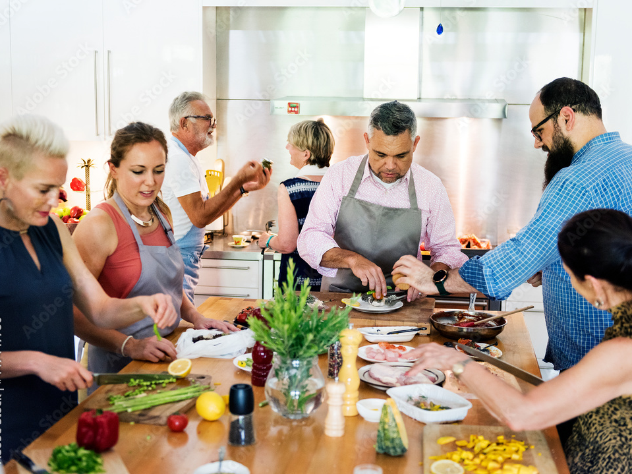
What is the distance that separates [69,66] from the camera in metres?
4.29

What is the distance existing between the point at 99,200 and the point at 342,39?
235cm

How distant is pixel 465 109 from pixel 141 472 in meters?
3.28

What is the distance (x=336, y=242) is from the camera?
3.01 meters

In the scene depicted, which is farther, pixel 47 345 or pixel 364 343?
pixel 364 343

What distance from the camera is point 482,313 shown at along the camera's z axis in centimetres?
252

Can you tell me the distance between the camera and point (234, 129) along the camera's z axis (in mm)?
4827

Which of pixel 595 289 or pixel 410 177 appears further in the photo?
pixel 410 177

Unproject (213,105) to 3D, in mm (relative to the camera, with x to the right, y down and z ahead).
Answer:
(-801, -1027, 4698)

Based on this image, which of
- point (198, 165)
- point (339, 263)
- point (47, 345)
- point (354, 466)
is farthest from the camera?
point (198, 165)

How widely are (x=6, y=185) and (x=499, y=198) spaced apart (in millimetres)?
3804

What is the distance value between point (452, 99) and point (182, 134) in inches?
85.4

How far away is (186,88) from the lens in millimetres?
4279

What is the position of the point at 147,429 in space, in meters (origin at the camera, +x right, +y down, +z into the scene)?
(-0.42, 0.49, 1.52)

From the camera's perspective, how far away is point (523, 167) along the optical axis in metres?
4.62

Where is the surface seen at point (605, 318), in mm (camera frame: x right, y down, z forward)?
(989, 277, 2072)

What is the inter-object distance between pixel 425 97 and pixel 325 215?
6.79ft

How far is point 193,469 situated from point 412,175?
2.00 meters

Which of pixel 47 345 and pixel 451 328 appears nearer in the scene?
pixel 47 345

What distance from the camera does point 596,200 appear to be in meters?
2.05

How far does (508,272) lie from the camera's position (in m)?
2.10

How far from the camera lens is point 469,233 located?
4.72 meters

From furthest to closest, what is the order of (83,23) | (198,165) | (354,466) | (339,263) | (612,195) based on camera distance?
(83,23) → (198,165) → (339,263) → (612,195) → (354,466)
